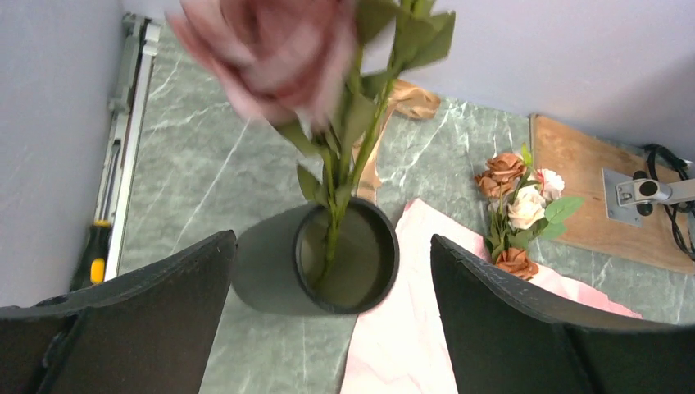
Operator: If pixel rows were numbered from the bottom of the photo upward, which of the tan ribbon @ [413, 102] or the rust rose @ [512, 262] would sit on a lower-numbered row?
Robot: The rust rose
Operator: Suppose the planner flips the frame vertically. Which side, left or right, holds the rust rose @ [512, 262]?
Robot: Right
